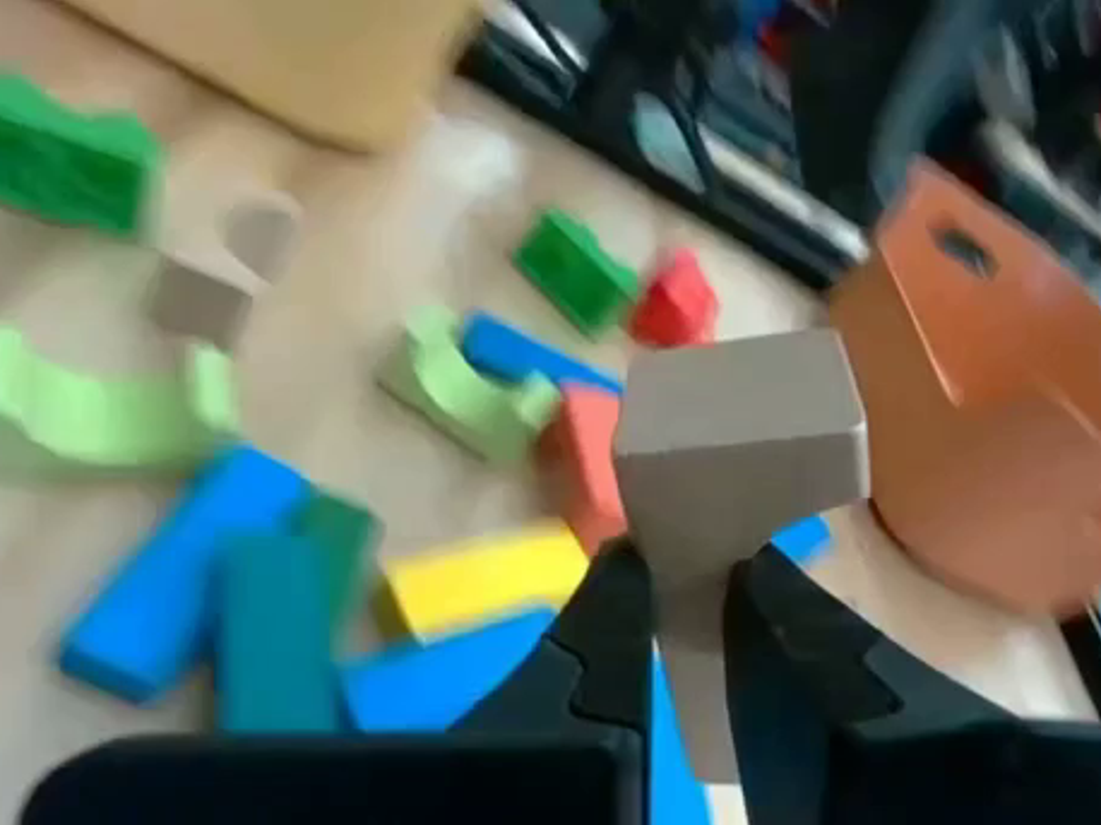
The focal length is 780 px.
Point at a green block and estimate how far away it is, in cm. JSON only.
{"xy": [51, 162], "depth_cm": 25.1}
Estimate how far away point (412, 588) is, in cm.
23.3
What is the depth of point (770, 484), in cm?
9.2
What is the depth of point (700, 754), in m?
0.115
